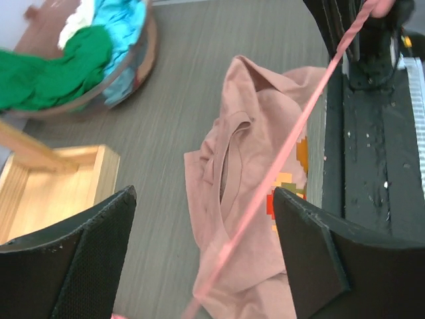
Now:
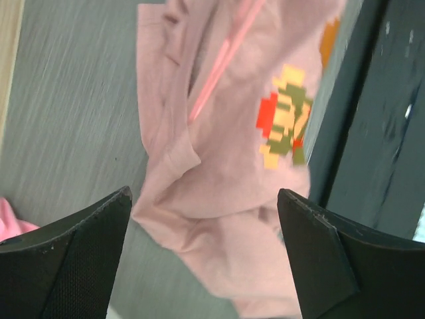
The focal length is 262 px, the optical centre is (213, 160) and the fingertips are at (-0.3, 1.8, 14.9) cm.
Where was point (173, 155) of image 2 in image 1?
[215, 241]
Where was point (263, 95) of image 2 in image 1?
[268, 193]
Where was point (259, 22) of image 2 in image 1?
[257, 151]
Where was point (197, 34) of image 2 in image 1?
[220, 165]
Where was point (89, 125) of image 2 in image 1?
[158, 235]
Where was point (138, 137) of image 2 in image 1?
[192, 238]
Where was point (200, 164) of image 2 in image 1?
[235, 246]
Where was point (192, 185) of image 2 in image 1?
[232, 263]
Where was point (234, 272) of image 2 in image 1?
out of view
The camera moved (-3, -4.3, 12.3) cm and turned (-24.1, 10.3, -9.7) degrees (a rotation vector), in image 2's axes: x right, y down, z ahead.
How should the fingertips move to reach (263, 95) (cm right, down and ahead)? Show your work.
Same point in image 1: (268, 193)
Lens distortion: small
Without the rotation = (268, 193) rotated by (24.1, -10.3, 9.7) degrees = (224, 86)
Disparity in x = 224 - 263 = -39 px
Pixels from centre = 224 - 213 = 11 px
Depth = (focal length × move right - pixels from centre × move ahead) / disparity = (262 × (-3) - 11 × 12.3) / (-39) = (-786 - 135.3) / (-39) = -921.3 / (-39) = 23.6 cm
Right of the camera = (x - centre x) × depth / focal length = (263 - 213) × 23.6 / 262 = 4.5 cm
Down from the camera = (y - centre y) × depth / focal length = (95 - 160) × 23.6 / 262 = -5.9 cm
Offset = (right, down, depth) - fingertips = (4.5, -5.9, 23.6) - (-0.3, 1.8, 14.9) = (4.8, -7.7, 8.7) cm
Would closing now pinch that exact spot? no
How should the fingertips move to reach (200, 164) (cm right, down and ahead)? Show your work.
Same point in image 1: (235, 246)
Lens distortion: small
Without the rotation = (235, 246) rotated by (24.1, -10.3, 9.7) degrees = (182, 132)
Disparity in y = 132 - 164 = -32 px
Pixels from centre = 132 - 160 = -28 px
Depth = (focal length × move down - pixels from centre × move ahead) / disparity = (262 × (-4.3) - (-28) × 12.3) / (-32) = (-1126.6 - (-344.4)) / (-32) = -782.2 / (-32) = 24.4 cm
Right of the camera = (x - centre x) × depth / focal length = (200 - 213) × 24.4 / 262 = -1.2 cm
Down from the camera = (y - centre y) × depth / focal length = (164 - 160) × 24.4 / 262 = 0.4 cm
Offset = (right, down, depth) - fingertips = (-1.2, 0.4, 24.4) - (-0.3, 1.8, 14.9) = (-0.9, -1.4, 9.5) cm
Would closing now pinch that exact spot? no
